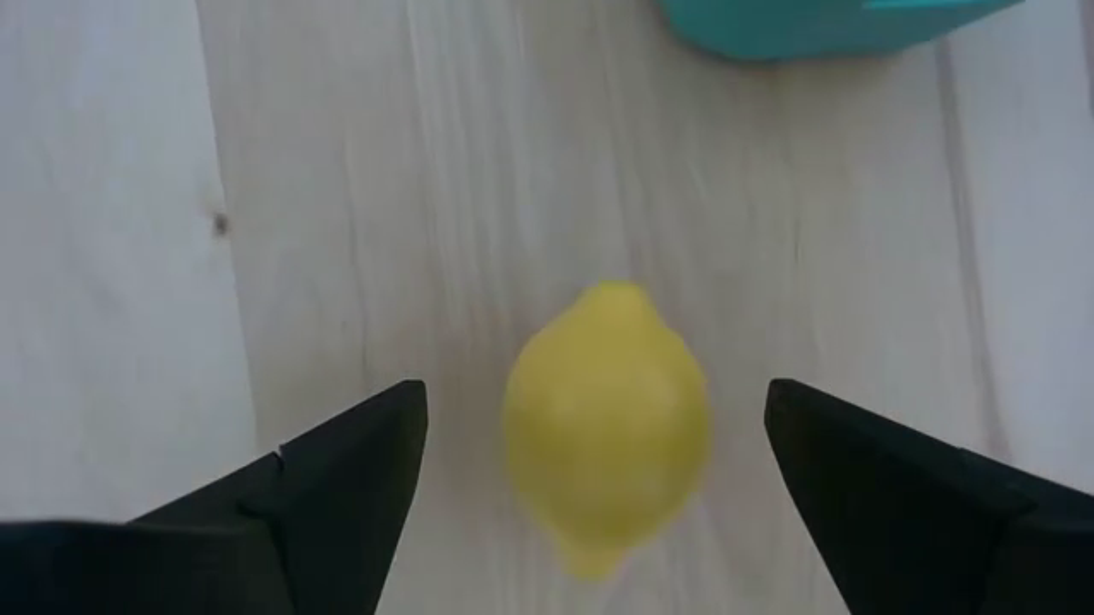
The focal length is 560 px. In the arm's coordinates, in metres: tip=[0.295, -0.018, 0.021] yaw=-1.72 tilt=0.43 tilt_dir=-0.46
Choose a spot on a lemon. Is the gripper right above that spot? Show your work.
Lemon: at (605, 424)
Going straight down, the gripper lands at: (602, 409)
Offset right in the image ≈ -0.002 m
Offset up in the image ≈ -0.001 m
Image right, in the arm's axes = (cos(yaw), sin(yaw)) = (cos(-1.72), sin(-1.72)) = (-0.149, -0.989)
Image up, in the arm's axes = (-sin(yaw), cos(yaw)) = (0.989, -0.149)
Move = offset right * image right + offset up * image up = -0.002 * (-0.149, -0.989) + (-0.001) * (0.989, -0.149) = (-0.001, 0.002) m
New position = tip + move = (0.295, -0.018) + (-0.001, 0.002) = (0.294, -0.016) m
Length of the move = sqrt((-0.001)^2 + 0.002^2) = 0.002 m
Lined up (within 0.02 m)? 0.002 < 0.02, so yes
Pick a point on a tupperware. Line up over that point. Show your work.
Tupperware: at (821, 26)
Going straight down, the gripper lands at: (602, 409)
Offset right in the image ≈ 0.048 m
Offset up in the image ≈ 0.080 m
Image right, in the arm's axes = (cos(yaw), sin(yaw)) = (cos(-1.72), sin(-1.72)) = (-0.149, -0.989)
Image up, in the arm's axes = (-sin(yaw), cos(yaw)) = (0.989, -0.149)
Move = offset right * image right + offset up * image up = 0.048 * (-0.149, -0.989) + 0.080 * (0.989, -0.149) = (0.072, -0.059) m
New position = tip + move = (0.295, -0.018) + (0.072, -0.059) = (0.367, -0.077) m
Length of the move = sqrt(0.072^2 + (-0.059)^2) = 0.093 m
Lined up already (within 0.02 m)? 0.093 >= 0.02, so no
